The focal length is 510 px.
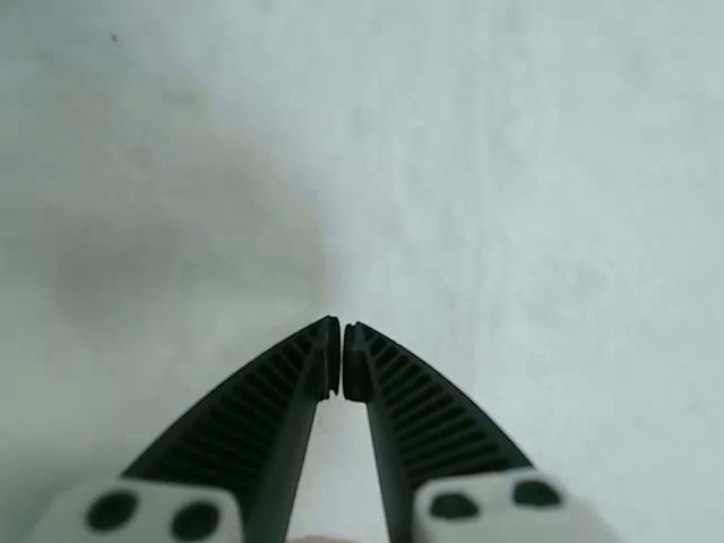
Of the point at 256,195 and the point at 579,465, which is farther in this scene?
the point at 579,465

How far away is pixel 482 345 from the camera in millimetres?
141

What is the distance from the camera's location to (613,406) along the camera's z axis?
0.149 metres

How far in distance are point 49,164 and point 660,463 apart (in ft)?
0.626

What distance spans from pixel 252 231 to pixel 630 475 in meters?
0.136

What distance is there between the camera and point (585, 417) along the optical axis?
150 mm

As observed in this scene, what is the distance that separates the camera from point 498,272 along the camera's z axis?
0.436ft

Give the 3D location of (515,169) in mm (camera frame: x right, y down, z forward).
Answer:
(38, -23, 123)

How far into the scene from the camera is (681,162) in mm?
122

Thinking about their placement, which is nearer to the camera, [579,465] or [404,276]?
[404,276]

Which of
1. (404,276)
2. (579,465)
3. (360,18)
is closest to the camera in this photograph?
(360,18)

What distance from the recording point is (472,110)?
4.71 inches

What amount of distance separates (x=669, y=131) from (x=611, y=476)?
4.12 inches

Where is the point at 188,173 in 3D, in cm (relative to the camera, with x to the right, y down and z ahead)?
(-4.1, -2.2, 12.5)

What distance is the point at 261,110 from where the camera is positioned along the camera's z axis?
0.120 metres

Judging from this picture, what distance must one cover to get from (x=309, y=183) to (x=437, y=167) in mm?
31

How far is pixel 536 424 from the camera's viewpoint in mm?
151

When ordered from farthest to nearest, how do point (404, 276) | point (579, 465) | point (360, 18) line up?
point (579, 465)
point (404, 276)
point (360, 18)

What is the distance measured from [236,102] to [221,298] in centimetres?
5.0

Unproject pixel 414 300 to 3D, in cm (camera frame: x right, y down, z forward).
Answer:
(1.5, 0.9, 13.6)

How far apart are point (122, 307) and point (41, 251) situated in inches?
0.96

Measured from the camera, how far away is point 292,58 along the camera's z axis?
0.382 feet
